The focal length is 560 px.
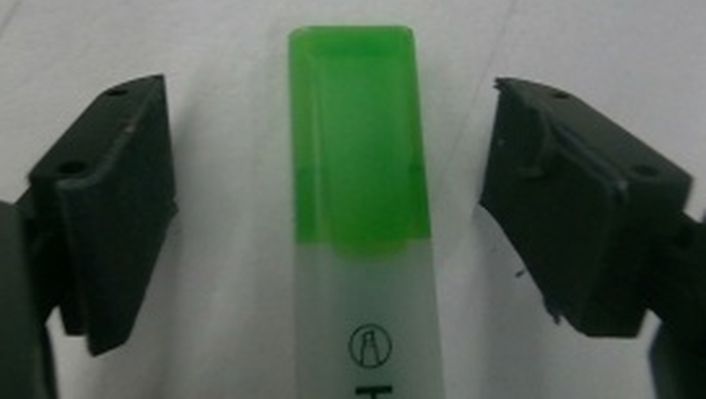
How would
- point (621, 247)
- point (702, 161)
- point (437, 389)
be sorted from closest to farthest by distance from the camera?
point (621, 247)
point (437, 389)
point (702, 161)

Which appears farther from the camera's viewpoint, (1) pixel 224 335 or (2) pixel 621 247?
(1) pixel 224 335

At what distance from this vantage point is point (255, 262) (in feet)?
0.344

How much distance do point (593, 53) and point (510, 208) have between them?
47mm

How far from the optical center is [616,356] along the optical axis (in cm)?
11.5

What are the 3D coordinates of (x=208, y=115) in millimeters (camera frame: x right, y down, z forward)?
(-28, -16, 106)

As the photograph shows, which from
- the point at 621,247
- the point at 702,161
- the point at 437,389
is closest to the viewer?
the point at 621,247

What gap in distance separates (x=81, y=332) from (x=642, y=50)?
12.1 centimetres

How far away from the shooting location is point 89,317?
0.243 feet

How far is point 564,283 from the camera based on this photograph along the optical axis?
8.5 cm

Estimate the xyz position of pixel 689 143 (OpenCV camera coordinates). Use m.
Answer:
(0.069, -0.012, 0.123)

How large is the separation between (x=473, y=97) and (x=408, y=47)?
21mm

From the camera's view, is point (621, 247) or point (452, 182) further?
point (452, 182)

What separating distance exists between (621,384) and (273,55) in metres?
0.092

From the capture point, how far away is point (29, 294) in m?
0.058

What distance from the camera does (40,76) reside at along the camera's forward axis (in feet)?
0.334

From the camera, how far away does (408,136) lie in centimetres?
9.9

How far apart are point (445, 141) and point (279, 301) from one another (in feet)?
0.148

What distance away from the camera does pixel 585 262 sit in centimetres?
8.0

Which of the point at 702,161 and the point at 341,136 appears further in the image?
the point at 702,161

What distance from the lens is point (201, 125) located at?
0.348ft

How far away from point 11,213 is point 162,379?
0.149ft

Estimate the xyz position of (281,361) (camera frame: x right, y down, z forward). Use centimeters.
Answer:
(-1.3, 3.0, 10.4)
